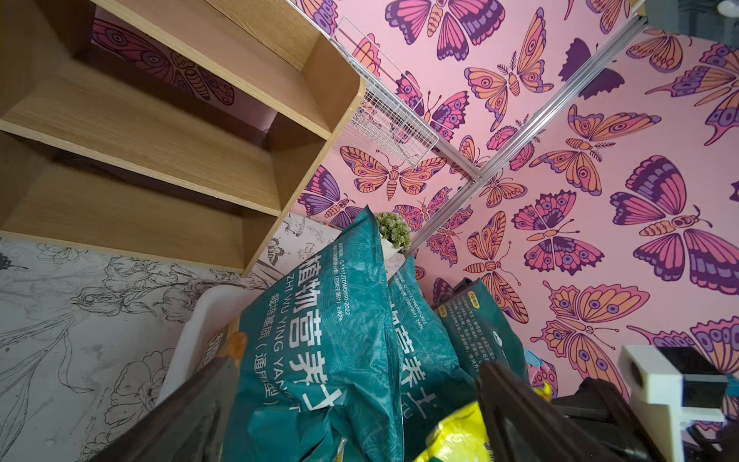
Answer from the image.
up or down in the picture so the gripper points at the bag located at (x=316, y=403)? Down
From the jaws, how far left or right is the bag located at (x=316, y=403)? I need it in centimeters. Left 3.4 cm
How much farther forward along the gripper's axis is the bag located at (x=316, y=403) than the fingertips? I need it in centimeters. 6.7 cm
